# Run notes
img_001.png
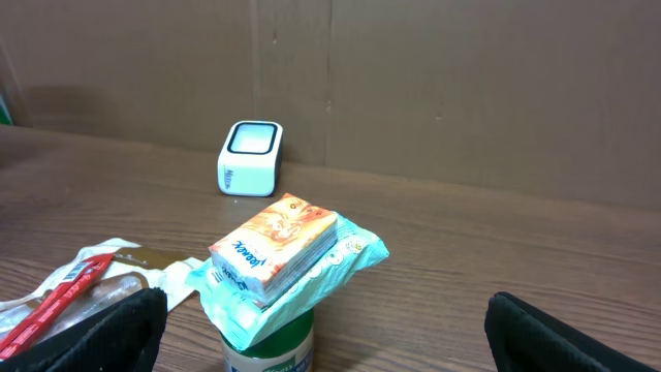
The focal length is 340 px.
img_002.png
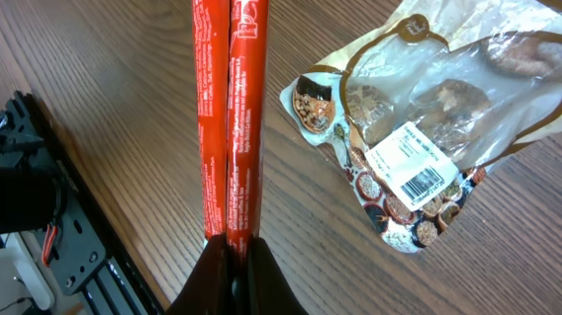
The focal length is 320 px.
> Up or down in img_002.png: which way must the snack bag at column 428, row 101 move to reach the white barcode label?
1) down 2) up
1) down
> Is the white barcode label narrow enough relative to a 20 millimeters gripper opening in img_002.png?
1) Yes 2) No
2) No
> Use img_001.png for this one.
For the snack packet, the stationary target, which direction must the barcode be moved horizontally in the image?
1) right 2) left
1) right
